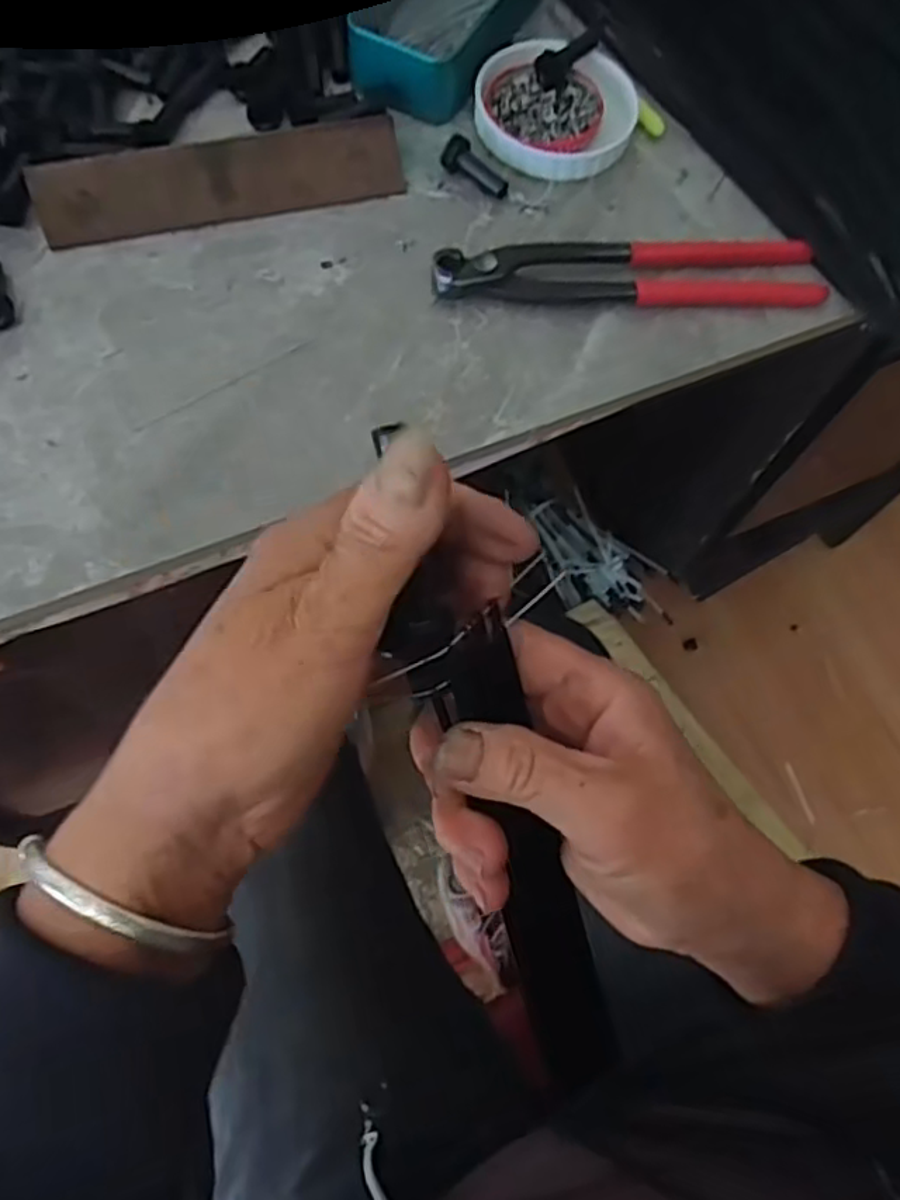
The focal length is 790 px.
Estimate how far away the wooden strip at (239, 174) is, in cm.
39.7
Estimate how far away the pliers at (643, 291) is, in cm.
39.7
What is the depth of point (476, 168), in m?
0.416
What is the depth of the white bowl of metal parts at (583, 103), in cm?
43.7
